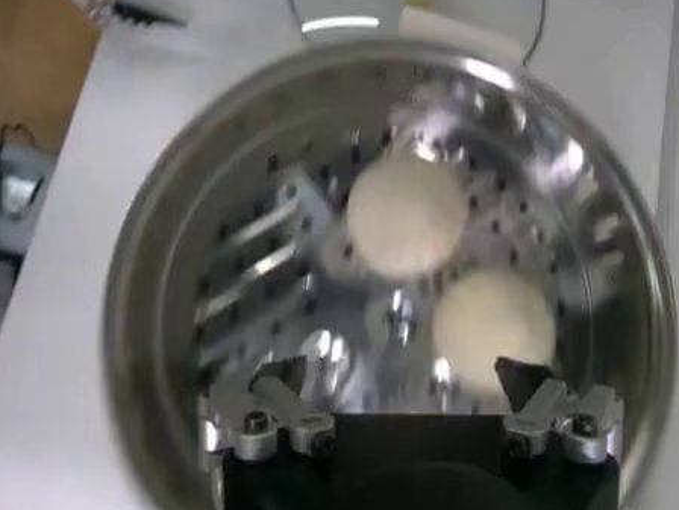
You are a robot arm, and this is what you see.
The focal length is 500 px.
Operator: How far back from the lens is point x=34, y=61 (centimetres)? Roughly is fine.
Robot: 123 cm.
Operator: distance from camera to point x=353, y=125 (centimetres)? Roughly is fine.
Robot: 33 cm.
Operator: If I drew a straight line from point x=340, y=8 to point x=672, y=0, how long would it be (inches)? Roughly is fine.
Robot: 16 in.
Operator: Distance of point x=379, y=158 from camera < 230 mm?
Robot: No.
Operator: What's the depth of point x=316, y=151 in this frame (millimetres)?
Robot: 328 mm.
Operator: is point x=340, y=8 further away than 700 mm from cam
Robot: No.
